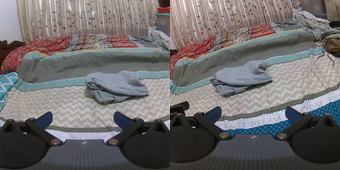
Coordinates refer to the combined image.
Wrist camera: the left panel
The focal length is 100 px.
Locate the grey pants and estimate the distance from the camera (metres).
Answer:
[116,86], 0.411 metres

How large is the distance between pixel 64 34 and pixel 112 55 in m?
0.858

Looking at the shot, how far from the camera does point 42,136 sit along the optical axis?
0.203ft

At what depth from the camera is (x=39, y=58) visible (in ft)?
2.482

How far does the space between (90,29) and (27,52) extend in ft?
2.777

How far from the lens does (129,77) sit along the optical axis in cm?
45.1

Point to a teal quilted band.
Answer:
[56, 85]

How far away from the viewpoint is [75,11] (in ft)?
3.308

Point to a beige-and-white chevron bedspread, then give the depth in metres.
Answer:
(69, 104), 0.439 metres

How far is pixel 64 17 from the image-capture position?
1054 mm

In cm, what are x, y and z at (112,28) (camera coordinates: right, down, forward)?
(38.0, -78.8, 114.9)

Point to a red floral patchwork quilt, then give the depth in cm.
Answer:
(42, 46), 94.0 cm

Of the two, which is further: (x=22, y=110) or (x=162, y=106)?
(x=22, y=110)

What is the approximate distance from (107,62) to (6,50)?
1.026 metres

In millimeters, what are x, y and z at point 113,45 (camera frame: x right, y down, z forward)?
(254, -361, 812)

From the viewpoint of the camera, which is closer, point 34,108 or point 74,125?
point 74,125

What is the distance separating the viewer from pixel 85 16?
1.054 metres

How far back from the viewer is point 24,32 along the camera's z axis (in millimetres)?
1097

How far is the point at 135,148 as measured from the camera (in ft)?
0.151

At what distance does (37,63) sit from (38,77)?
0.422 ft

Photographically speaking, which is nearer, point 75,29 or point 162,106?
point 162,106
